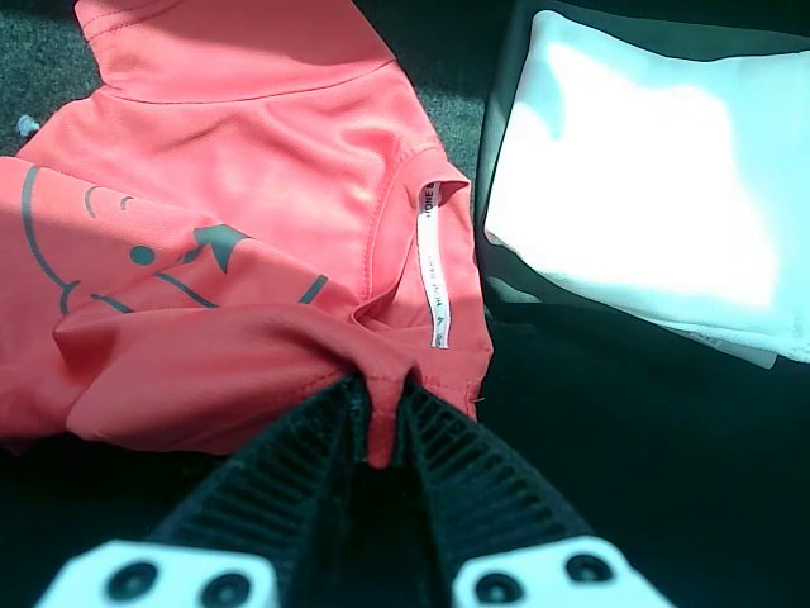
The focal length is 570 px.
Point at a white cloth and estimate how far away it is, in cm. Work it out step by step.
Position in the image: (651, 186)
Edge pixels: (643, 318), (685, 59)
Size in the image = √((685 − 643)² + (318 − 59)²) = 262 px
Physical size ≈ 13.1 cm
Distance from the camera = focal length × physical size / size in the image = 570 × 13.1 / 262 = 28.5 cm
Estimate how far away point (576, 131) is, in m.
0.28
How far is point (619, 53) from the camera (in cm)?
27.7
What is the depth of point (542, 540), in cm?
8.5
